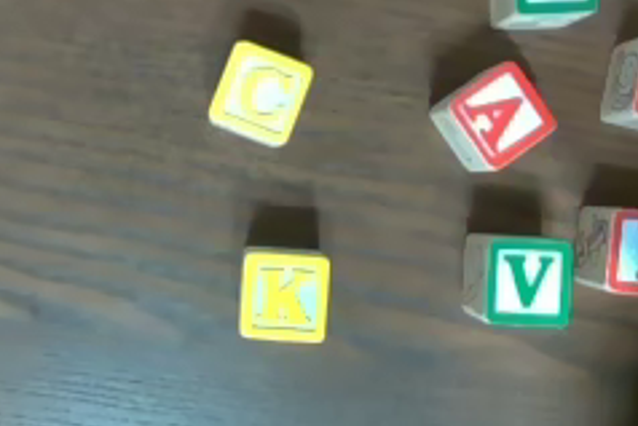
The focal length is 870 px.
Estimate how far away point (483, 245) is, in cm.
31.4
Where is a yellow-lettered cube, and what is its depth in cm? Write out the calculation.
Pixel: (264, 79)
Opposite edges: (245, 134), (276, 54)
Size in pixels = √((276 − 245)² + (134 − 54)²) = 86 px
Physical size ≈ 3.0 cm
Depth = focal length × physical size / size in pixels = 870 × 3.0 / 86 = 30.3 cm
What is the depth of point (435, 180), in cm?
33.7
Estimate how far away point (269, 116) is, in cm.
30.8
